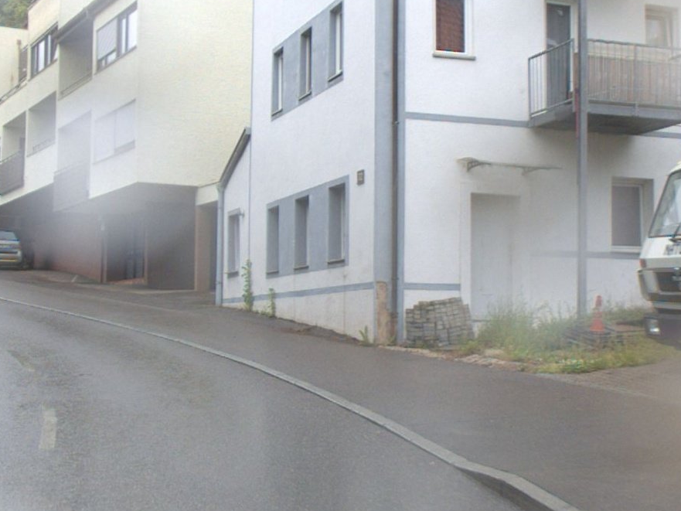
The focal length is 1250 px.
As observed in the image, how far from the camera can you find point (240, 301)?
26.9 m

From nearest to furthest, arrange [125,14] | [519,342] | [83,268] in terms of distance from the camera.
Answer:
[519,342]
[125,14]
[83,268]

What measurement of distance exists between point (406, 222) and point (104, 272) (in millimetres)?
25397

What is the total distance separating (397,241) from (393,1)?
11.8 ft

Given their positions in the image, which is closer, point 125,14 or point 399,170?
point 399,170

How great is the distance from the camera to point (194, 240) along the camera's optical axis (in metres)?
39.6

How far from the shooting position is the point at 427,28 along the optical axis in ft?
64.2

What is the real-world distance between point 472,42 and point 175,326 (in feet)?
27.4

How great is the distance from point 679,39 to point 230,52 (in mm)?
17086

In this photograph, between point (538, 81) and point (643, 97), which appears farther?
point (538, 81)

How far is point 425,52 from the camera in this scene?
19573 millimetres

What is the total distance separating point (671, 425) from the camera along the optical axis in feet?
35.6

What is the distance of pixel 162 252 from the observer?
39.1 m

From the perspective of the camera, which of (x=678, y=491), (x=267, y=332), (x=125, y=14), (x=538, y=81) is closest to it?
(x=678, y=491)

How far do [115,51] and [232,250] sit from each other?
11.3 m

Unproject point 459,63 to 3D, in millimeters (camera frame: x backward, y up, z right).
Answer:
(-19818, 2923, 1897)

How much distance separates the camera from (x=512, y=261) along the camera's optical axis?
20.1 metres

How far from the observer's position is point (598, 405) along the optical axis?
40.4 ft

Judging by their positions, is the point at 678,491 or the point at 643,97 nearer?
the point at 678,491

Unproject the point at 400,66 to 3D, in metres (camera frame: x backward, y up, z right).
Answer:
(-19.34, 2.79, 0.93)

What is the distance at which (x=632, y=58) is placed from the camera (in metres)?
19.0

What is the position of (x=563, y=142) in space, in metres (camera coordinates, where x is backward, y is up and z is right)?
(-20.30, 1.76, 3.64)

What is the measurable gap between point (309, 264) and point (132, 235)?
21.0m
